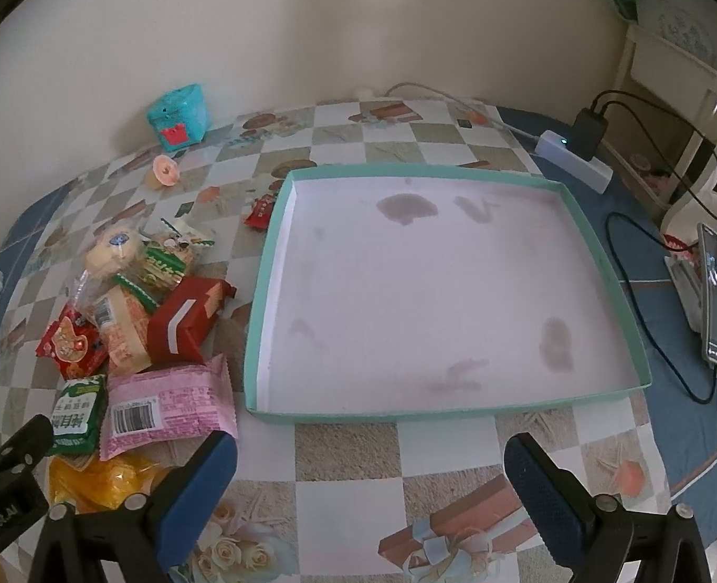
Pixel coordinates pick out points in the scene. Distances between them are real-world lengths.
The straight-line distance between the point at [451, 142] and the point at [372, 189] is 15.7 cm.
From the lens, the point at [451, 142] is about 37.8 cm away.
Looking through the camera, the point at [137, 448] is about 17.0 cm away.
A string stretched from the point at [235, 332] to the point at [224, 497] would measure 12.1 cm.
